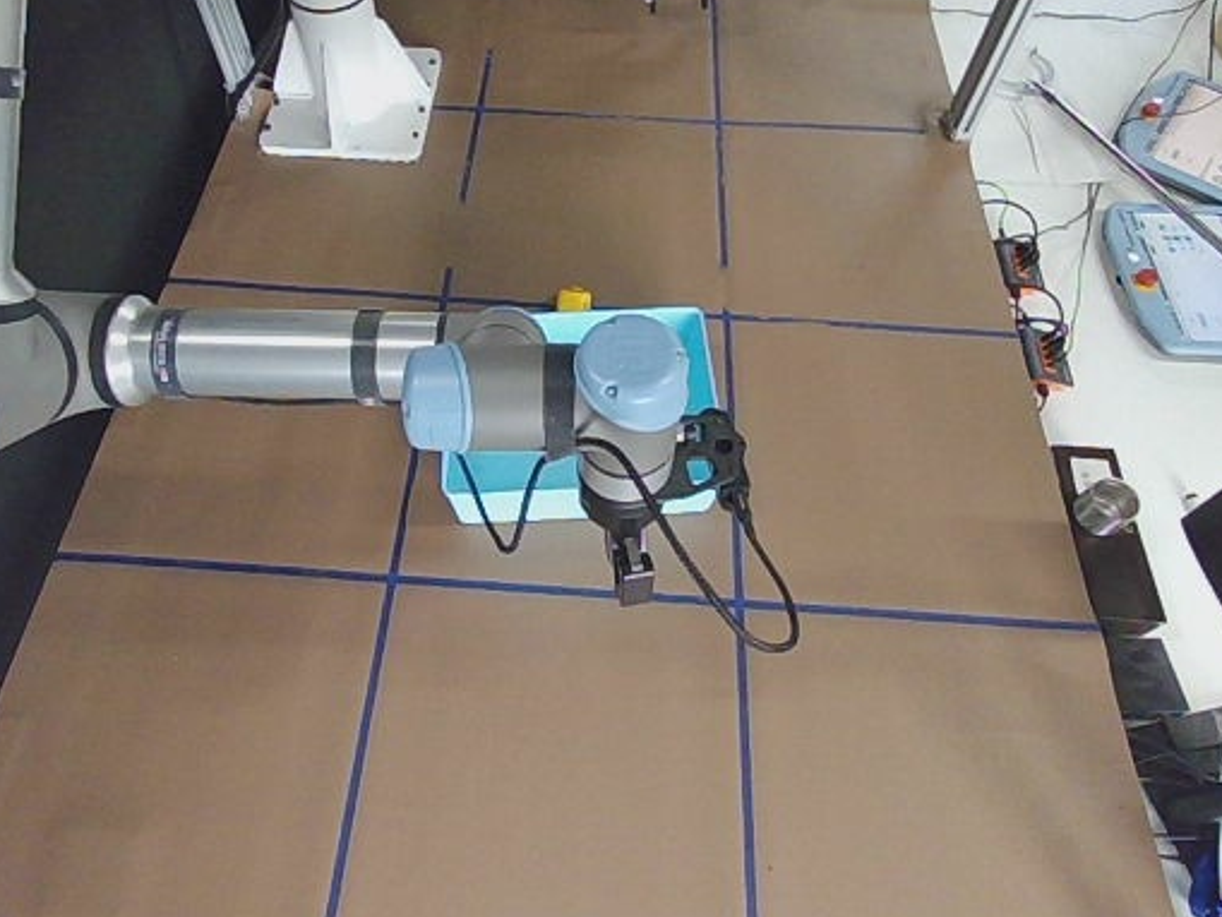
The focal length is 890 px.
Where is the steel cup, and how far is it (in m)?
(1105, 507), 1.083 m
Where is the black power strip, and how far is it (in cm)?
(1043, 339), 129.3 cm
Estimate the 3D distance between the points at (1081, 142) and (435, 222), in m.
1.14
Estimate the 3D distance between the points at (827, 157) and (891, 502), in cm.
59.6
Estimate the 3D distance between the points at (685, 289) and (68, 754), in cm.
91.8
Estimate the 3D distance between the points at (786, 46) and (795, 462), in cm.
82.5
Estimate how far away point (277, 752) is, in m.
0.92
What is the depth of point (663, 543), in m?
1.05
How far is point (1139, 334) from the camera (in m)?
1.34
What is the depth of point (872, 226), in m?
1.34
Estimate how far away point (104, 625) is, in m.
0.99
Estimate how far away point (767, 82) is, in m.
1.53
